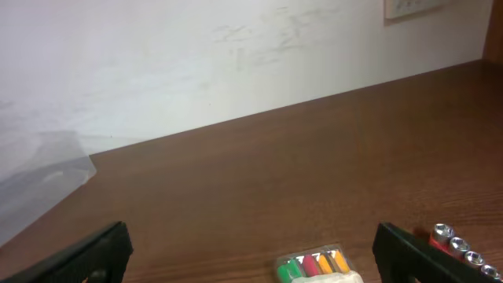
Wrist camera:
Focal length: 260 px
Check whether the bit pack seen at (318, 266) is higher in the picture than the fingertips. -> No.
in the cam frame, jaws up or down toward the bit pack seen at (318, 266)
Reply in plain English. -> Pointing the TCP at the bit pack seen at (318, 266) means moving it in the image down.
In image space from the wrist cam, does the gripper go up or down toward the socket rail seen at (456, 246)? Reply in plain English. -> To be aimed dead at the socket rail seen at (456, 246), I should move in my camera view down.
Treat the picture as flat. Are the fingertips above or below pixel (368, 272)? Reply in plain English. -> In the picture, the fingertips are above pixel (368, 272).
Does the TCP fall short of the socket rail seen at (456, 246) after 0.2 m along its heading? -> no
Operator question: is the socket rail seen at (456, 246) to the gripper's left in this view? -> no
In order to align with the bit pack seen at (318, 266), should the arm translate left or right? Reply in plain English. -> To bring the tool in line with the bit pack seen at (318, 266), nudge it right.
